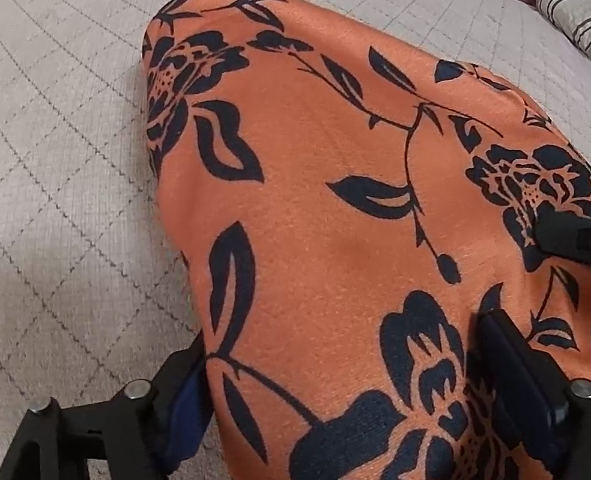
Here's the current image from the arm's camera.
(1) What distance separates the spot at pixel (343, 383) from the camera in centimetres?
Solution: 7.1 cm
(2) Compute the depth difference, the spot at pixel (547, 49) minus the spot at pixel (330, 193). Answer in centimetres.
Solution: 27.2 cm
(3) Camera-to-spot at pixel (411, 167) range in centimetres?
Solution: 11.5 cm
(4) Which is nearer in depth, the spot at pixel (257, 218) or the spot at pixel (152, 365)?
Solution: The spot at pixel (257, 218)
